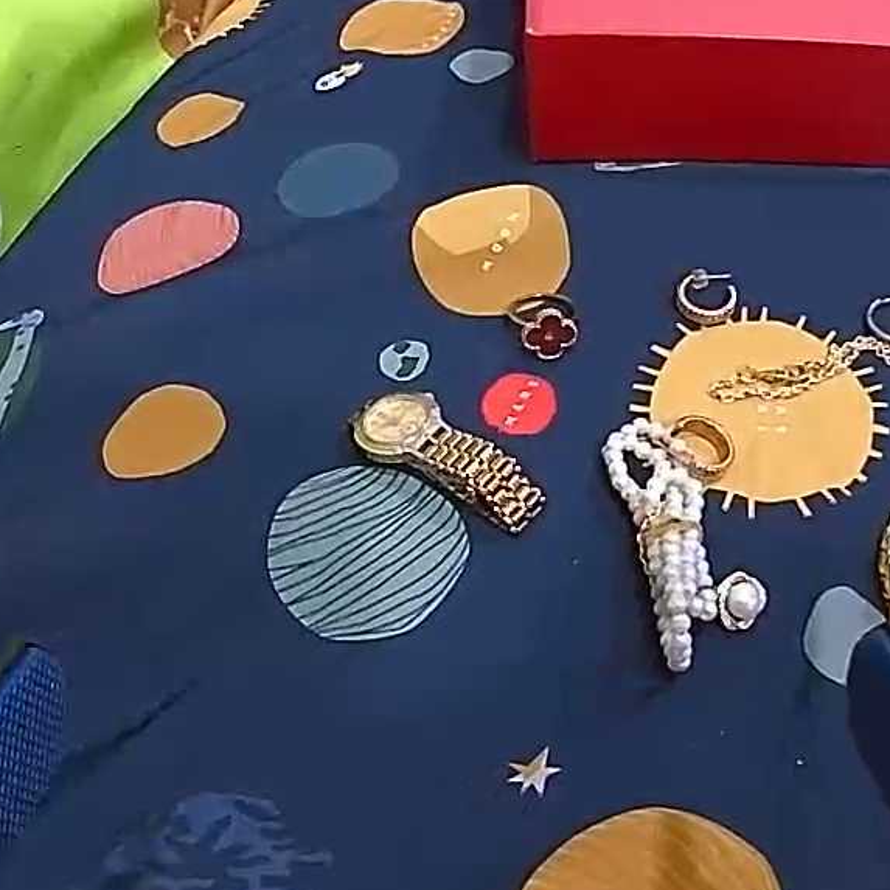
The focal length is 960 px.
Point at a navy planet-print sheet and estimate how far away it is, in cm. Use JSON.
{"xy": [294, 744], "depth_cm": 19.0}
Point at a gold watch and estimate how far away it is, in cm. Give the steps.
Position in the image: (448, 437)
Opposite edges: (362, 409), (544, 503)
Size in pixels = sqrt((544 - 362)^2 + (503 - 409)^2) = 205 px
Physical size: about 5.2 cm
Depth = focal length * physical size / size in pixels = 960 * 5.2 / 205 = 24.4 cm
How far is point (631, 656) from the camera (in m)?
0.20
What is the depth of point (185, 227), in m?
0.31
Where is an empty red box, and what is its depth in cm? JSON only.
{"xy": [836, 107], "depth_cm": 28.1}
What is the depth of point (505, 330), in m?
0.27
